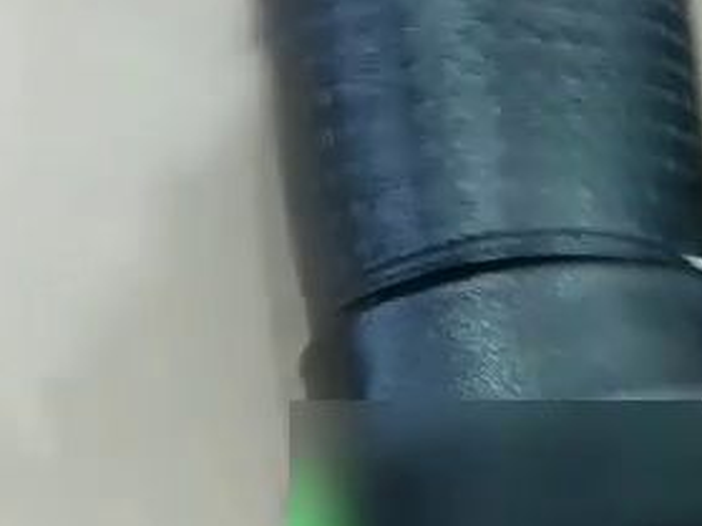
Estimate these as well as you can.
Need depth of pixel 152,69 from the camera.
approximately 185 mm
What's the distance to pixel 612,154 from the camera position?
approximately 125 mm
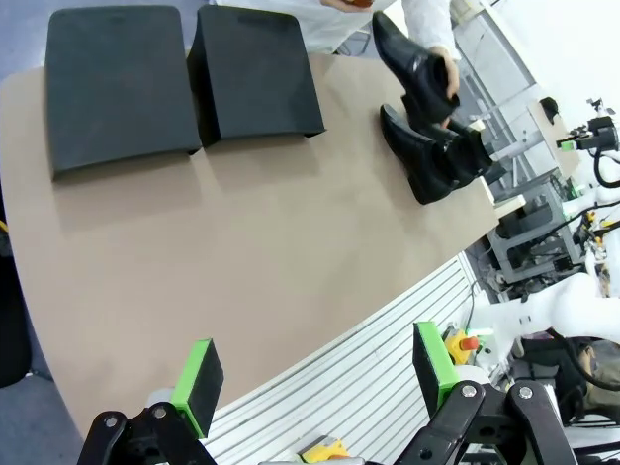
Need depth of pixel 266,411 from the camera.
approximately 613 mm
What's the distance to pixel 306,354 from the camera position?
approximately 544 mm
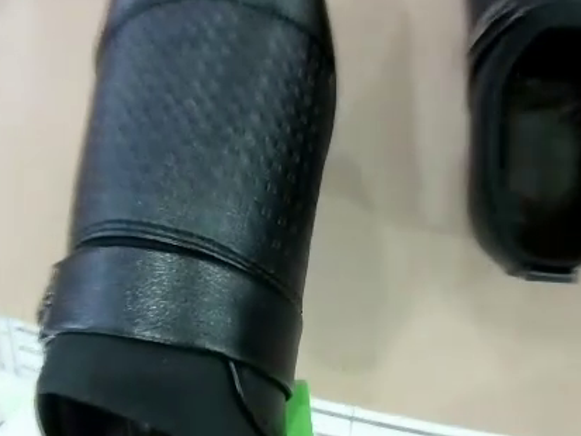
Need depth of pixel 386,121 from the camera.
approximately 294 mm
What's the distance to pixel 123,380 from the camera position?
approximately 95 mm
